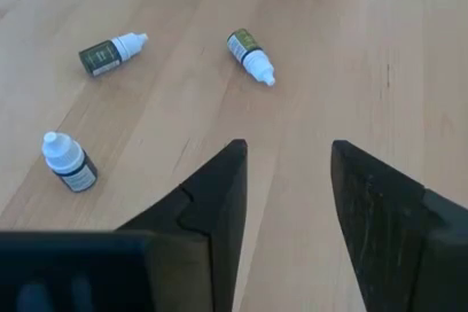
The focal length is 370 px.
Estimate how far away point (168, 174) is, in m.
0.222
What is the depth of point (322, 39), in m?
0.294
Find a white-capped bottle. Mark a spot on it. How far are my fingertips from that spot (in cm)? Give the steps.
Where the fingertips would meet: pixel (288, 168), depth ≈ 10.9 cm
White-capped bottle: pixel (69, 163), depth ≈ 19.0 cm
Ahead = object depth - fingertip depth = 19.0 - 10.9 = 8.1 cm
Right of the fingertips ≈ -10.5 cm
Down from the fingertips ≈ 1.1 cm
Distance = √(ahead² + right² + down²) = √(8.1² + (-10.5)² + 1.1²) = 13.3 cm
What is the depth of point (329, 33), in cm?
29.9
